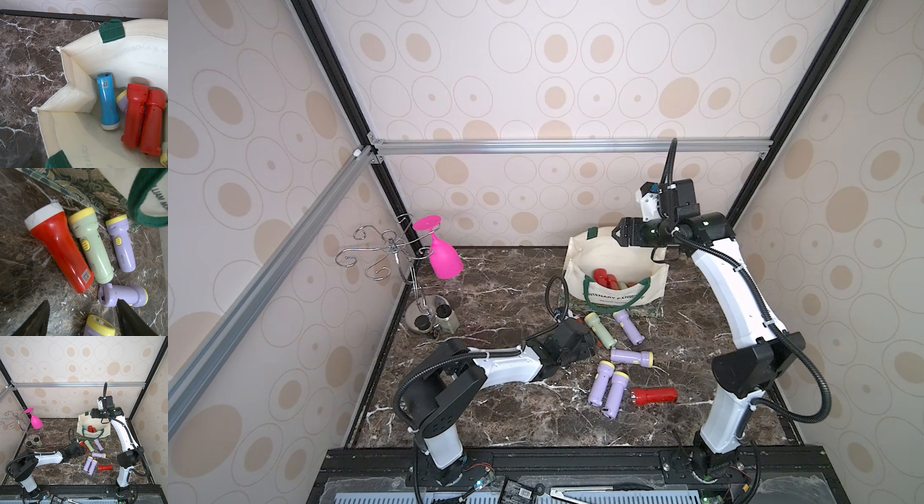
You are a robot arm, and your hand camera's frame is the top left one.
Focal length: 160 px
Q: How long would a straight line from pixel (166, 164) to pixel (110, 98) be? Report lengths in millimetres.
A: That's roughly 158 millimetres.
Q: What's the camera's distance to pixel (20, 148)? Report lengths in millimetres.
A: Estimated at 521 millimetres.
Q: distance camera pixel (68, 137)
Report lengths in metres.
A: Its depth is about 0.289 metres.
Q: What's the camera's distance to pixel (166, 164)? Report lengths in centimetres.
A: 31.0 centimetres or so.
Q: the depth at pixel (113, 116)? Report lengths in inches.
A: The camera is 15.1 inches from pixel (113, 116).
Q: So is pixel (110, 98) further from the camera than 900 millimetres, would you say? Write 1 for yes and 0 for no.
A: 0
